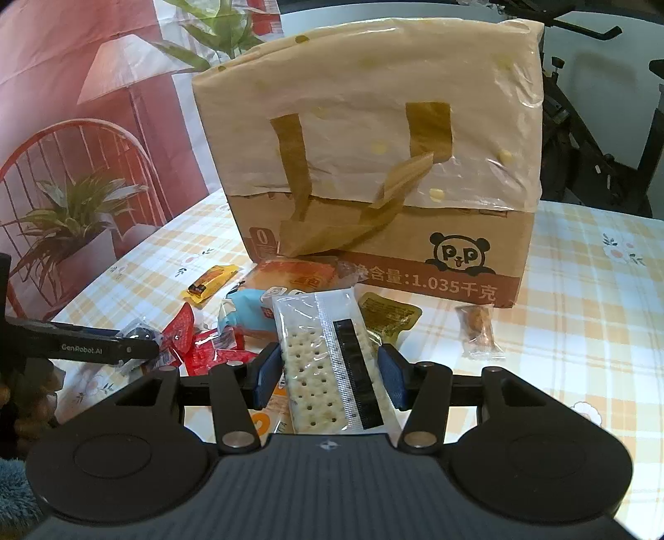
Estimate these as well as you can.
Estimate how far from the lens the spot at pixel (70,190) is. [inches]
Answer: Around 16.3 in.
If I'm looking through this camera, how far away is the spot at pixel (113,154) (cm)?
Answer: 46.8 cm.
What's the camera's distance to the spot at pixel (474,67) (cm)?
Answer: Looks like 13.3 cm.
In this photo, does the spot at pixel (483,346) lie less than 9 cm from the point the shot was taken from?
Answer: No.
